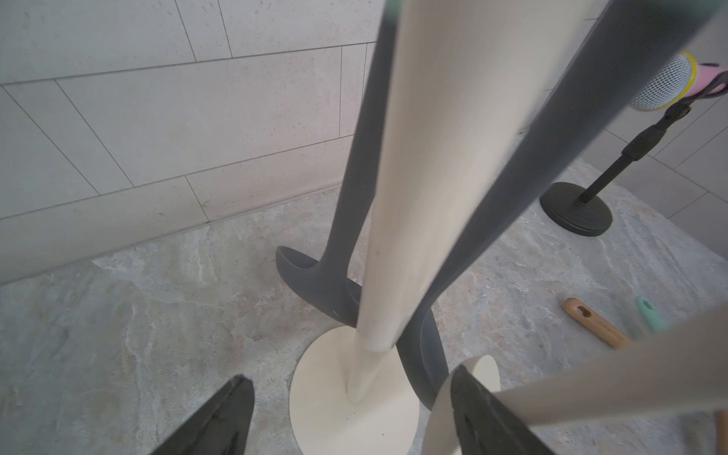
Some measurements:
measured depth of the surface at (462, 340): 31.2cm.
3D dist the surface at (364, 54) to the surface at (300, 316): 33.8cm.
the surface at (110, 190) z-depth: 31.7cm.
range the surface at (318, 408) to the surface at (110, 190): 35.1cm.
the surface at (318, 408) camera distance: 26.3cm.
